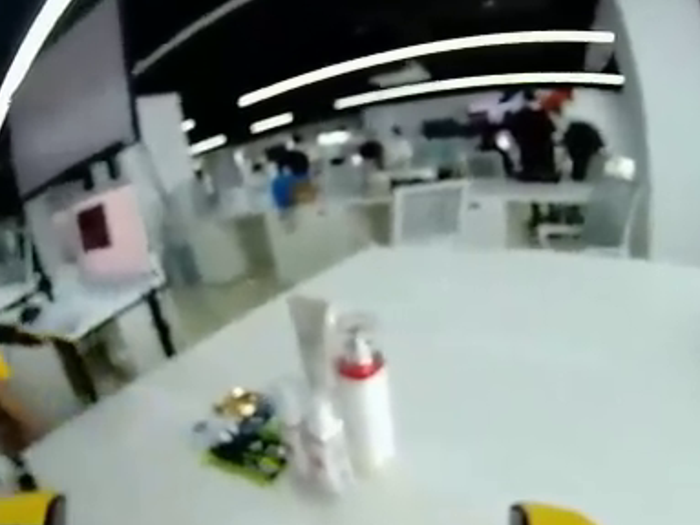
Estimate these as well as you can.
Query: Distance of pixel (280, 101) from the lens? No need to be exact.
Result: About 486 cm.
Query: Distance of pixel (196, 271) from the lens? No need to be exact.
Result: About 392 cm.
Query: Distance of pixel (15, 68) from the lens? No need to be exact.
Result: About 182 cm.
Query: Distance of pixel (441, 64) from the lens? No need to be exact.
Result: About 430 cm.
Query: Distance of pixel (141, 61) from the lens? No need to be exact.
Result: About 330 cm.
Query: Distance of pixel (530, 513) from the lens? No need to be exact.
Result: About 8 cm.
